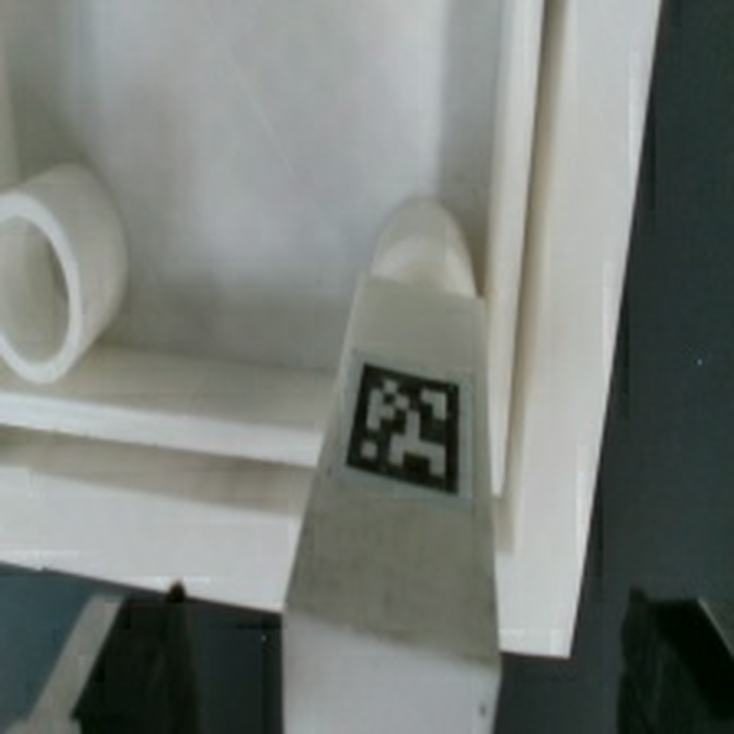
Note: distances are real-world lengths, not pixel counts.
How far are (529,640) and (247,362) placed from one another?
0.107 metres

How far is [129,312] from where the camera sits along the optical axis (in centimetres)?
18.1

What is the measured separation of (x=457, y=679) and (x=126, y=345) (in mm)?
150

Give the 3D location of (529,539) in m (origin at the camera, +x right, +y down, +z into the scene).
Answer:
(0.047, 0.030, 0.154)

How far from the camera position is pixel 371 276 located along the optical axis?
128 mm

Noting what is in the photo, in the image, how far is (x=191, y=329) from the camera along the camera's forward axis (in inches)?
7.09

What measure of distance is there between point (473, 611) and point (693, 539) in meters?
0.144

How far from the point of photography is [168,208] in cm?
17.3

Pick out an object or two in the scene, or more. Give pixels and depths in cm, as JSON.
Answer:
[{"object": "tagged leg", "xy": [411, 460], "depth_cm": 9.4}, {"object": "tabletop", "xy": [676, 345], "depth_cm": 16.9}, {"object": "round socket", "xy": [50, 280], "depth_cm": 17.5}]

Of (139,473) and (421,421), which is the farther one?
(139,473)

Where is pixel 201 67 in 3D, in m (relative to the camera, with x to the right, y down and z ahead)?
(-0.053, -0.052, 0.162)

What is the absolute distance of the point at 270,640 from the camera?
0.689 feet

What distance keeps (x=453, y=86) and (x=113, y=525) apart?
0.134m

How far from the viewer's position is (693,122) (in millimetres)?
154

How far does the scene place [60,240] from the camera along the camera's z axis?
153mm

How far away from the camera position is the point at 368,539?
83 millimetres

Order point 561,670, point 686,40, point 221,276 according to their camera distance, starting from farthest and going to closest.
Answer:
1. point 561,670
2. point 221,276
3. point 686,40

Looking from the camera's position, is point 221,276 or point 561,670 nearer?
point 221,276
